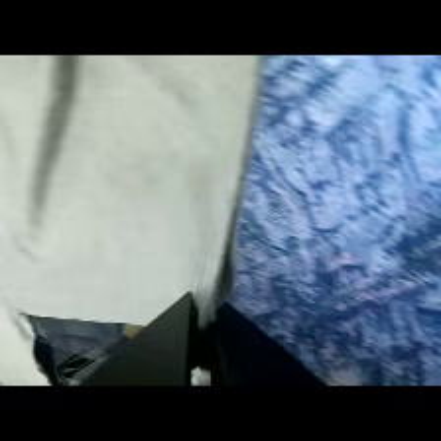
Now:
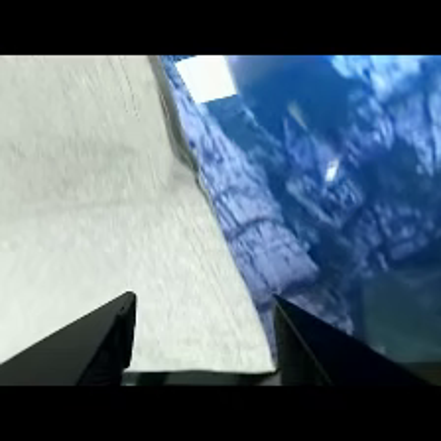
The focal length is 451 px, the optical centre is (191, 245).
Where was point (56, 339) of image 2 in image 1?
on the gripper
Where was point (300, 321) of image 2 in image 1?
on the gripper
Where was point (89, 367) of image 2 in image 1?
on the gripper
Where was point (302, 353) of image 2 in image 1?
on the gripper
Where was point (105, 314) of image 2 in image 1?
on the gripper
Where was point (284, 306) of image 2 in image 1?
on the gripper
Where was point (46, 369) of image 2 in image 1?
on the gripper
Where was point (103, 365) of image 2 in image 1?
on the gripper
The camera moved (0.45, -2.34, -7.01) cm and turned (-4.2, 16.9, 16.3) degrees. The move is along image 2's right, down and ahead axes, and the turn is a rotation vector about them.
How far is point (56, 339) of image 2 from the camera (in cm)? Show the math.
Same point in image 1: it moves with the camera, so can't triangulate
Depth by eye ≈ 15.5 cm
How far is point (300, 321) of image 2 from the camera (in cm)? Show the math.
Same point in image 1: it moves with the camera, so can't triangulate
Depth by eye ≈ 16.1 cm
